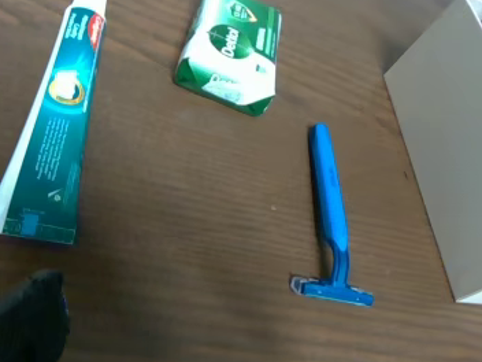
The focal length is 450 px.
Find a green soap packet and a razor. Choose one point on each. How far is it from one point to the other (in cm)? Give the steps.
Green soap packet: pixel (227, 65), depth ≈ 25.4 cm
Razor: pixel (330, 290), depth ≈ 21.7 cm
Gap across the image ≈ 12.7 cm
Depth gap = 25.4 - 21.7 = 3.7 cm
Distance = sqrt(gap across the image^2 + depth gap^2) = sqrt(12.7^2 + 3.7^2) = 13.2 cm
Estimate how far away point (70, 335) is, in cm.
16.6
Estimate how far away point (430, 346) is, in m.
0.238
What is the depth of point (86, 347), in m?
0.166
